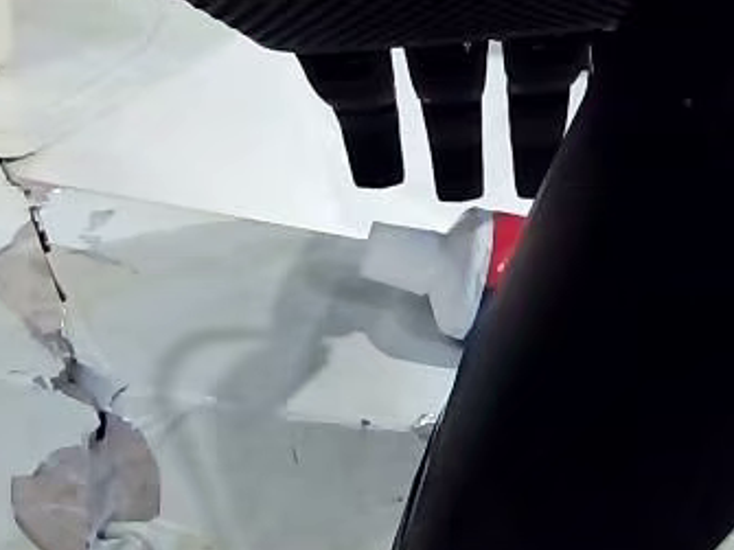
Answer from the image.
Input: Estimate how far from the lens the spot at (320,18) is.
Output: Approximately 7.1 centimeters.
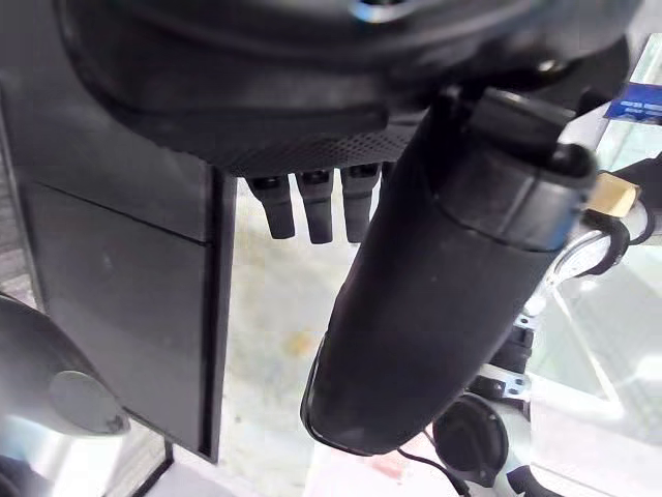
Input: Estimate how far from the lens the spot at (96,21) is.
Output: Approximately 3.8 centimeters.
